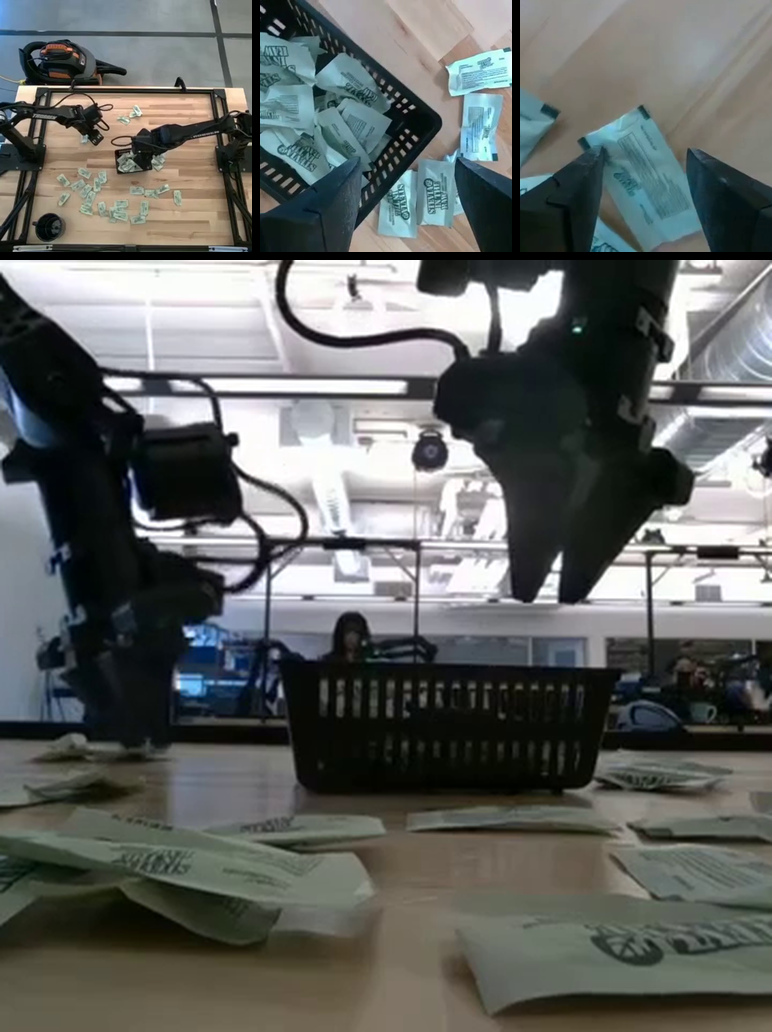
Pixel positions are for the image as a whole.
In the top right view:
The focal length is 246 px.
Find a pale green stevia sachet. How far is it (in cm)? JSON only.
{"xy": [643, 176], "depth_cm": 11.0}
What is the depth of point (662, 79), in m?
0.112
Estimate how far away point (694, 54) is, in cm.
11.2
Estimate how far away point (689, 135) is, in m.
0.115
